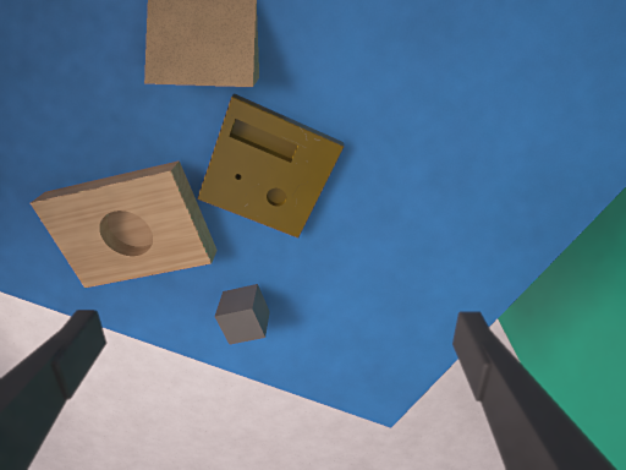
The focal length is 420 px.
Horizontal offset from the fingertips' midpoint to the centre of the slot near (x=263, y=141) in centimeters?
3
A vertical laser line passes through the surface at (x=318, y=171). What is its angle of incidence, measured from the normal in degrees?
0
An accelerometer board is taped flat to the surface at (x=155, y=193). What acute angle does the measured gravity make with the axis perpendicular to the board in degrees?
0
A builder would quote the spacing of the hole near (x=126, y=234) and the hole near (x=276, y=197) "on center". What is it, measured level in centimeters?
11
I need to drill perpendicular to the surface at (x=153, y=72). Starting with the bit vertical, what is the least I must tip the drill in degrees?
32
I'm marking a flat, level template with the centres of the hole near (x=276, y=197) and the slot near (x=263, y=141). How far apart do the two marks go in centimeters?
4
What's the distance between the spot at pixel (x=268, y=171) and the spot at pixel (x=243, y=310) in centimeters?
11
